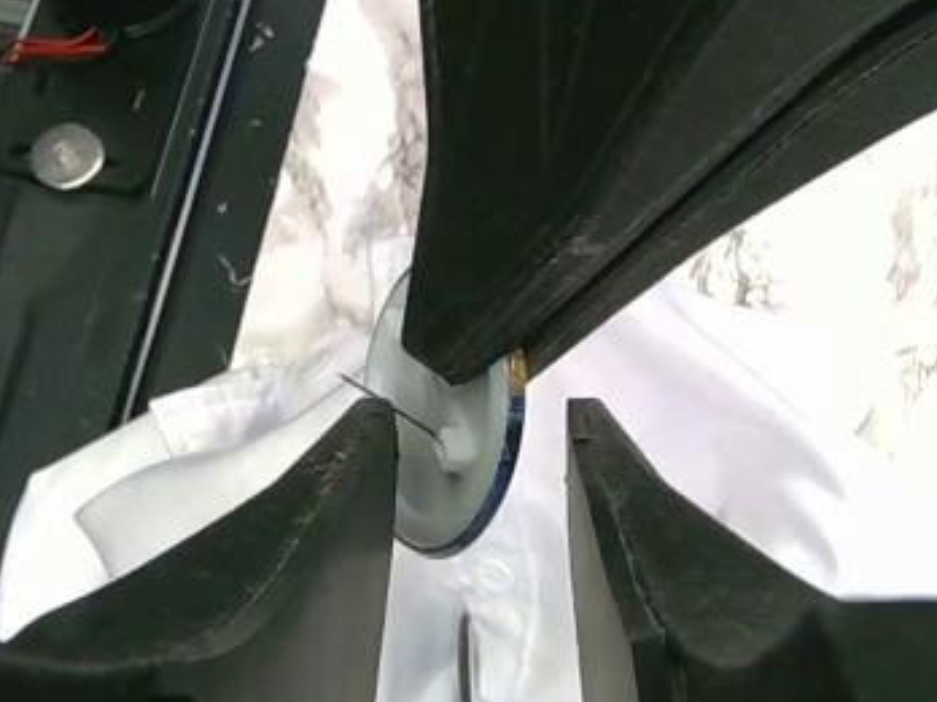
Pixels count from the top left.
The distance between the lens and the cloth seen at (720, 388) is 298 millimetres.
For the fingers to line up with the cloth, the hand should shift 63 millimetres to the right.
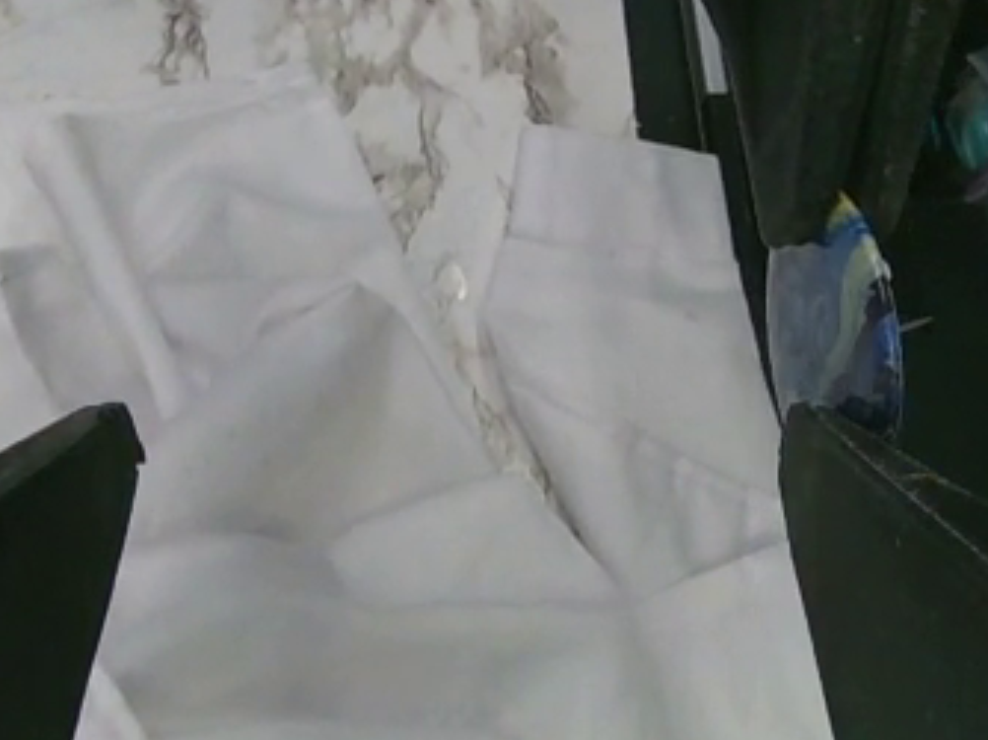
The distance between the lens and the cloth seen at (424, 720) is 318 millimetres.
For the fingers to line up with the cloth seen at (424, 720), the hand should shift 15 millimetres to the left.
